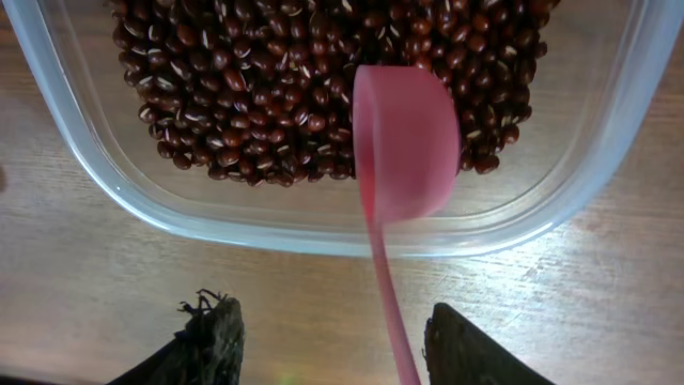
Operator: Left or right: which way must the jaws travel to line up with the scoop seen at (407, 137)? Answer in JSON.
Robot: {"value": "right"}
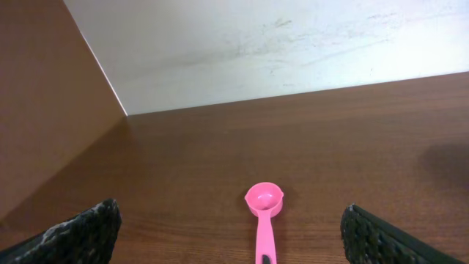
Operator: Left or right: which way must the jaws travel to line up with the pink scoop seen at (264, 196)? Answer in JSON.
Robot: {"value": "right"}
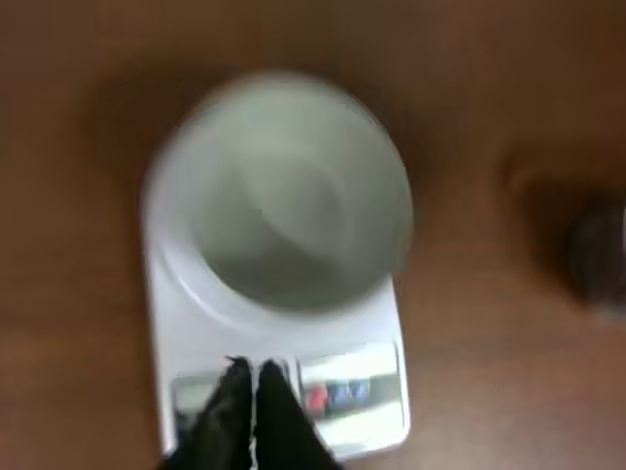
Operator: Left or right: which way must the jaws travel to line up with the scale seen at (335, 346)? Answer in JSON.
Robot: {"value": "right"}
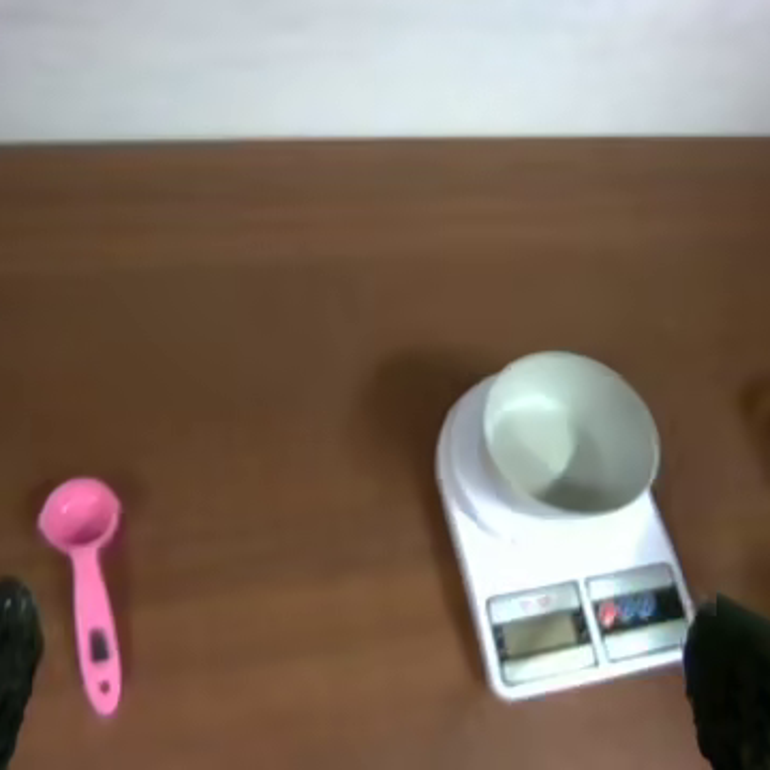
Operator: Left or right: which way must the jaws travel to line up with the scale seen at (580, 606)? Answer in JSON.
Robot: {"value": "right"}
